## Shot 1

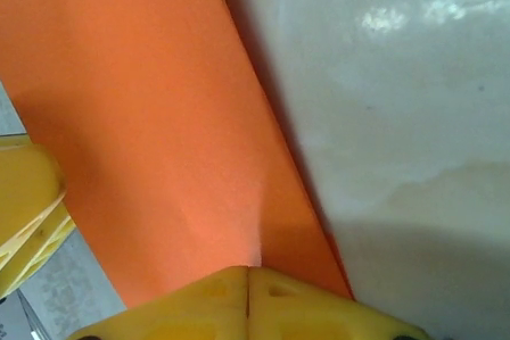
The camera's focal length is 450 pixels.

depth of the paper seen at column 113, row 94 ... 0.104 m
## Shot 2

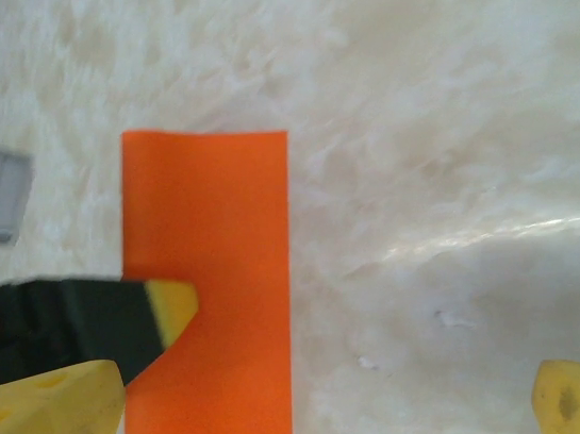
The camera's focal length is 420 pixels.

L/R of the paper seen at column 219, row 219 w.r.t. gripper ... left
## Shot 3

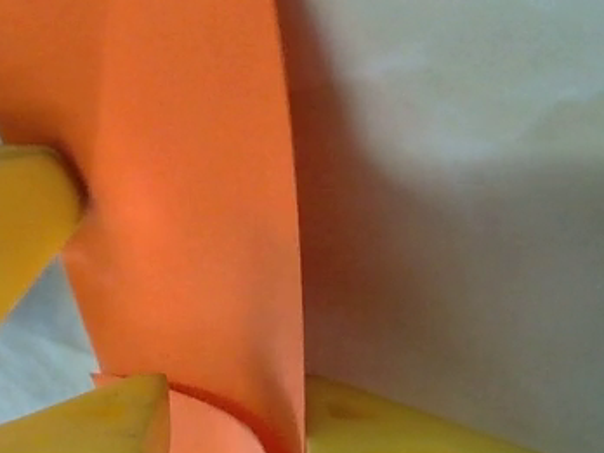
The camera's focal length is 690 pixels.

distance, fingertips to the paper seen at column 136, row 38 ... 0.054 m
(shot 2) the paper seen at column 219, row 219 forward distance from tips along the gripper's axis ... 0.152 m
